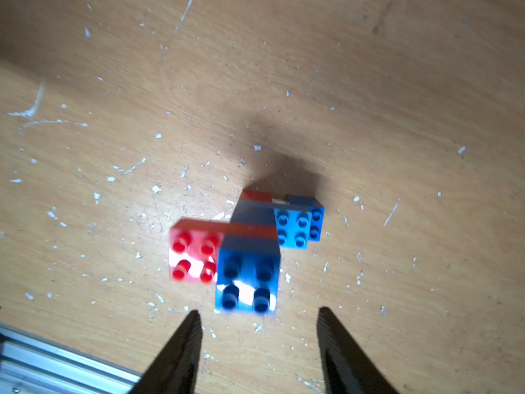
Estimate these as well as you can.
**jaws right of the red-orange brick near column 194, row 251?
Options: No | Yes**
Yes

**In a straight line, is the dark blue top brick near column 247, row 280 within 33 millimetres of where the gripper's fingertips are?
Options: No | Yes**
Yes

**Would the fingertips go beyond being level with the red-orange brick near column 194, row 251 if the gripper moved 83 millimetres the way it points?
Options: No | Yes**
Yes

